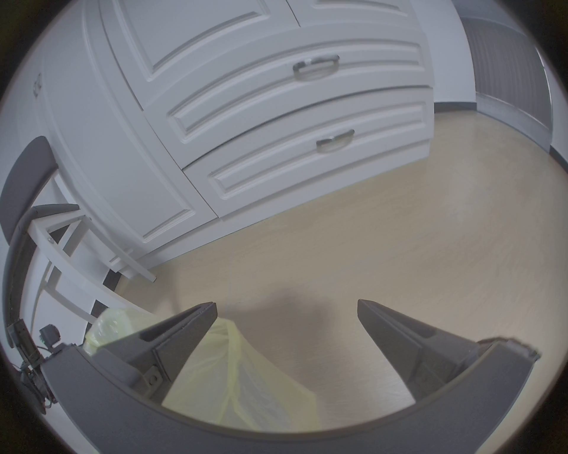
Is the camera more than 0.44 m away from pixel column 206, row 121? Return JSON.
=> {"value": false}
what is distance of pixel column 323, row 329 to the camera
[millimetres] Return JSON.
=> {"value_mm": 233}
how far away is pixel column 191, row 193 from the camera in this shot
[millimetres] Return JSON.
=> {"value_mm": 393}
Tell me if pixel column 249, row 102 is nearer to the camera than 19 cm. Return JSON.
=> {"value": false}
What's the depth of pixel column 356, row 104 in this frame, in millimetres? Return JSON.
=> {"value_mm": 296}
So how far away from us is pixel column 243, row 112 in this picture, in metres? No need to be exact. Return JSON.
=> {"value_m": 0.28}
